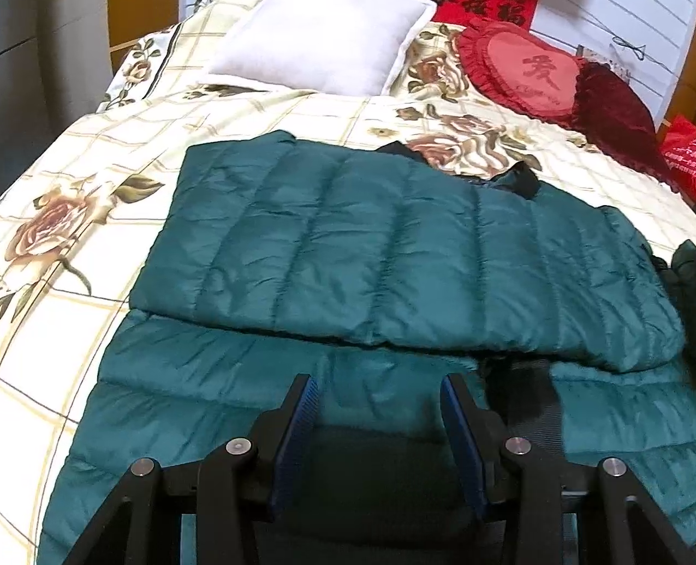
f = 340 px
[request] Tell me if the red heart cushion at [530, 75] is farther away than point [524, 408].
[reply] Yep.
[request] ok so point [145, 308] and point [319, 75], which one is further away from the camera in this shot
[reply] I'd go with point [319, 75].
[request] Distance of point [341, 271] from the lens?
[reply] Looks like 6.8 inches.
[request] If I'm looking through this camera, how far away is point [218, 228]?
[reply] It's about 7.6 inches away.
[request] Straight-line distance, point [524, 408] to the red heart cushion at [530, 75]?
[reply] approx 37.8 inches
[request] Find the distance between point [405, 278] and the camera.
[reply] 6.7 inches from the camera.
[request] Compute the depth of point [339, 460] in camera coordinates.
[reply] About 5.0 inches.
